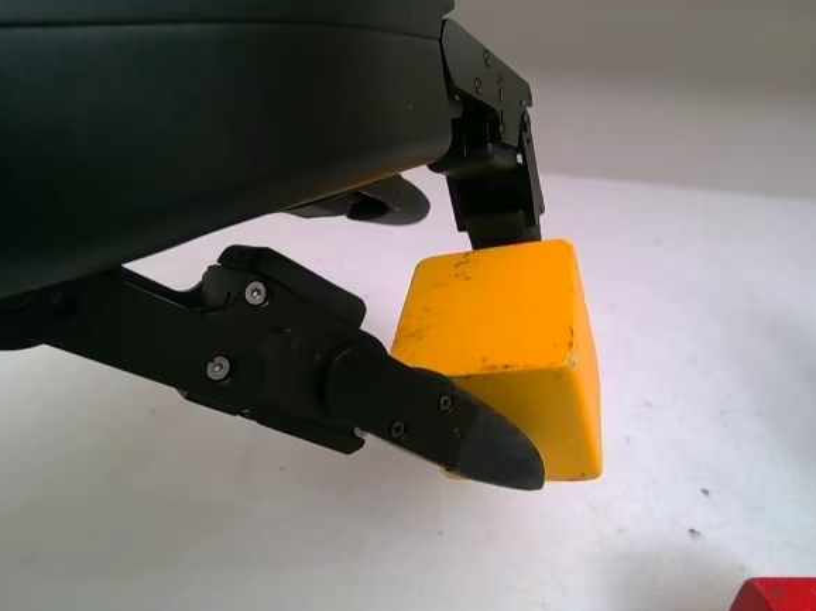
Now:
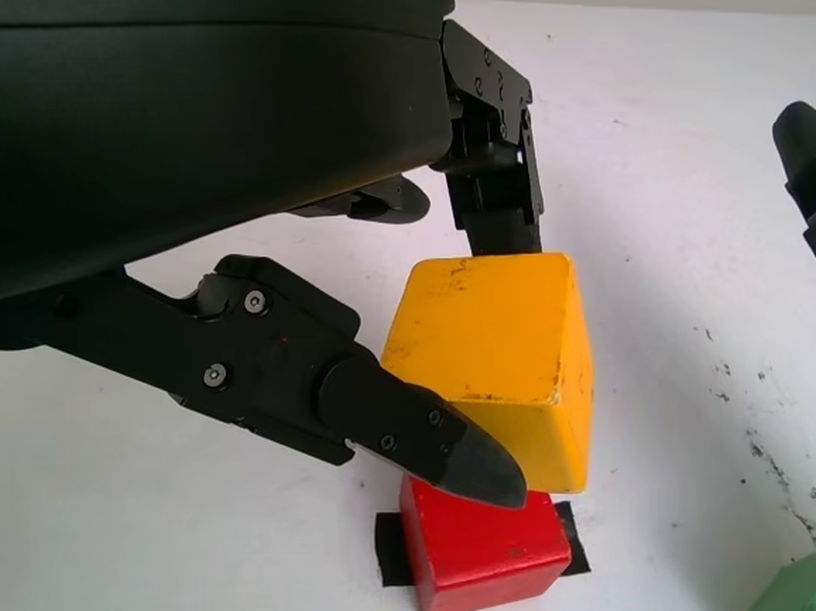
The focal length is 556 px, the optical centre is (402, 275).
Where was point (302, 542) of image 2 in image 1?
out of view
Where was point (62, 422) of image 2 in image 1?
[226, 491]
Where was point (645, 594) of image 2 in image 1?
out of view
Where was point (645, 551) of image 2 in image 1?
out of view
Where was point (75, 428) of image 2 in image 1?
[241, 499]
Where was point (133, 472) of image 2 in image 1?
[310, 559]
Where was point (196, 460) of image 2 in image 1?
[388, 554]
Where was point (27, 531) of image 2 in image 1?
out of view
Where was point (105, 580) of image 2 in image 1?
out of view
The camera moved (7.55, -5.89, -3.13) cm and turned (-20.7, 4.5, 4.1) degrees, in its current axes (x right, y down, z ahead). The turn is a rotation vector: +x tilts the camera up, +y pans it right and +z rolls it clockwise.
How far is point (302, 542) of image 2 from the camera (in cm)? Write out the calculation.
Same point in image 1: out of view, so can't triangulate
Depth ≈ 23.2 cm
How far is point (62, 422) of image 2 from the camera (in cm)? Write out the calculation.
Same point in image 1: (226, 491)
Lens distortion: small
Corrected for the turn = (226, 491) rotated by (20.7, -4.5, -4.1) degrees = (199, 296)
Disparity in x = 199 - 62 = 137 px
Pixels from centre = 199 - 402 = -203 px
Depth = (focal length * move right - pixels from centre * move ahead) / disparity = (556 * 7.55 - (-203) * (-3.13)) / 137 = (4197.8 - 635.39) / 137 = 3562.41 / 137 = 26.0 cm
